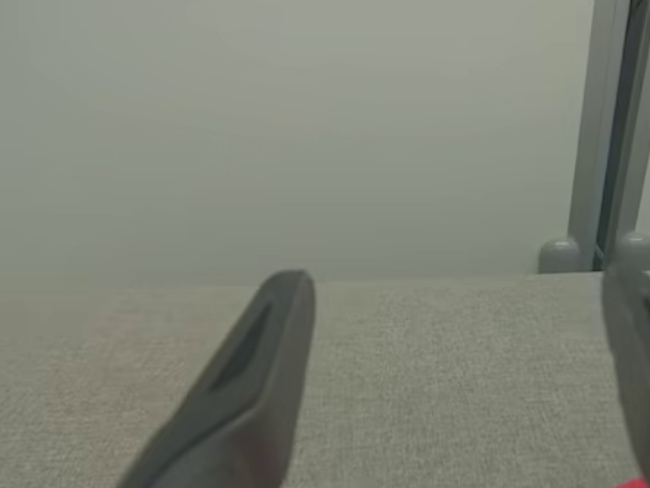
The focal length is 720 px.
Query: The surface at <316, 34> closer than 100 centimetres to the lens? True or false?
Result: True
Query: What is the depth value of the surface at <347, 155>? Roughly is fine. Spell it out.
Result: Sixty-six centimetres
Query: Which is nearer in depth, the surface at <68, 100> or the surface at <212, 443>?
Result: The surface at <212, 443>
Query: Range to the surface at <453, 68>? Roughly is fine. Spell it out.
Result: Sixty-one centimetres
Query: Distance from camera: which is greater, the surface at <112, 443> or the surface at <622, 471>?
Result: The surface at <112, 443>
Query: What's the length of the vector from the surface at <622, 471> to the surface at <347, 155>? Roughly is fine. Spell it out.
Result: Forty-five centimetres
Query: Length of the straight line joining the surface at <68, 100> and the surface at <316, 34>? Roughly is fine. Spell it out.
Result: Twenty-two centimetres
